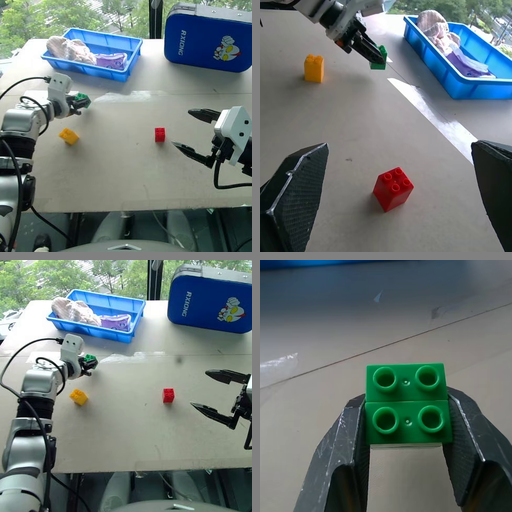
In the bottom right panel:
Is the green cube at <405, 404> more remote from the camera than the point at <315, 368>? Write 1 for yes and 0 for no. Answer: 0
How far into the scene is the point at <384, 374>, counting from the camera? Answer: 8.7 centimetres
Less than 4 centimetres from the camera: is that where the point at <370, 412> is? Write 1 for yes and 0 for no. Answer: 0
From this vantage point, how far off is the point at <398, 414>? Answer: 8.1 centimetres
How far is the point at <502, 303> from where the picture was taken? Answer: 19.3 centimetres
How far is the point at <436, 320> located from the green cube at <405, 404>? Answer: 12.4 centimetres
